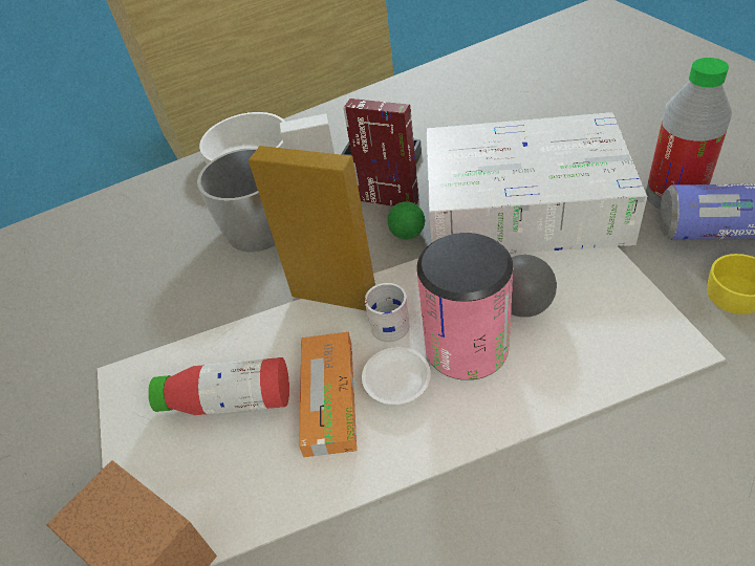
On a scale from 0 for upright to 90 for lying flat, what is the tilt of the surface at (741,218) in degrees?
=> 27
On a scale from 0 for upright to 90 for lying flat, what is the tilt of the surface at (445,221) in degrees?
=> 0
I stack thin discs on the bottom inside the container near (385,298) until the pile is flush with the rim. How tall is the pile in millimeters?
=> 38
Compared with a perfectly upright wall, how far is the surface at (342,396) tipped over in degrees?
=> 90
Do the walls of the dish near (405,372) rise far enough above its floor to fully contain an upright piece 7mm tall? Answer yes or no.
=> yes
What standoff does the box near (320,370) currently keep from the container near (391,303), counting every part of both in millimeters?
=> 21
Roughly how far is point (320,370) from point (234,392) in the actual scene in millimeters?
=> 74
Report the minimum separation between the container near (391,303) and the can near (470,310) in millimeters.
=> 20
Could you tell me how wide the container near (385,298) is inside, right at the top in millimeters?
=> 33
